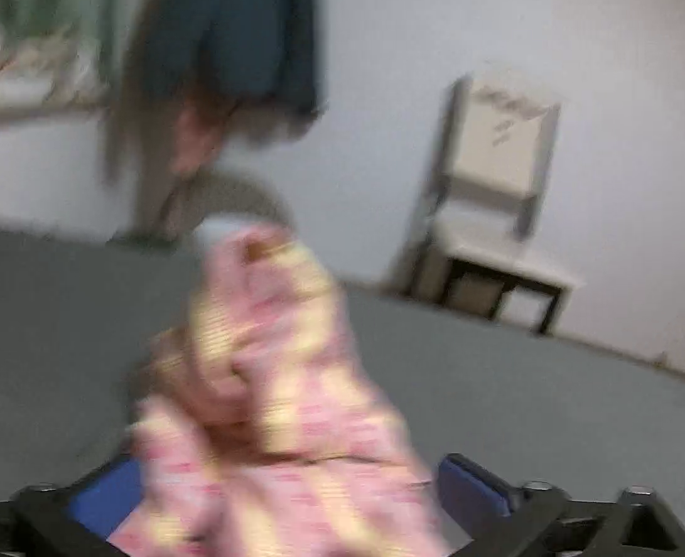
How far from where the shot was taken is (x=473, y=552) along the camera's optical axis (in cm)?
6.7

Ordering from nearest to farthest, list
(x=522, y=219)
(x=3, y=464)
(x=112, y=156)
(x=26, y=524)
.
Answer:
(x=26, y=524)
(x=3, y=464)
(x=112, y=156)
(x=522, y=219)

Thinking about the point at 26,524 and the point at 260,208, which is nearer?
the point at 26,524

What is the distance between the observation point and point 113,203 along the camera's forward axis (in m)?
1.33

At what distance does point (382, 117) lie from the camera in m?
1.47

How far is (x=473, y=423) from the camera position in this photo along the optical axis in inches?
11.56

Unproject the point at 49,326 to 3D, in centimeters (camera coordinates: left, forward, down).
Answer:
(20.9, 28.4, 2.9)

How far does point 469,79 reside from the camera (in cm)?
138.8

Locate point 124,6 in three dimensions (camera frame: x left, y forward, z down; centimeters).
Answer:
(54.5, 98.7, -75.0)

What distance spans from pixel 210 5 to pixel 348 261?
0.97 meters

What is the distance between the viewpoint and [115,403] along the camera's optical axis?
232 mm

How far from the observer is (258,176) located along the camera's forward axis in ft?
5.01

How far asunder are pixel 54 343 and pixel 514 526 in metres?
0.30

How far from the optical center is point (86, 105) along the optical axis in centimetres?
102.9

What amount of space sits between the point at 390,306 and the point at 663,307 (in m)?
1.82

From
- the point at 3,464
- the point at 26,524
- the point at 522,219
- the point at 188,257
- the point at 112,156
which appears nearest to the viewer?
the point at 26,524

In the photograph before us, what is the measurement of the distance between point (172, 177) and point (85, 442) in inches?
56.81

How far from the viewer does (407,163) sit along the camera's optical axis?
4.975ft

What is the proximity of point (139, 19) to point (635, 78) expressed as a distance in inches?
66.23

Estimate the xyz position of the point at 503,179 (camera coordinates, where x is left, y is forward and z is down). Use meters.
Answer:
(-0.523, 1.435, -0.330)

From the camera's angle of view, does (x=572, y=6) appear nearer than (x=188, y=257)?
No

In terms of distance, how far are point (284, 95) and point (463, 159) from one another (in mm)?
578

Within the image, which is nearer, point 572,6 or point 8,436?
point 8,436
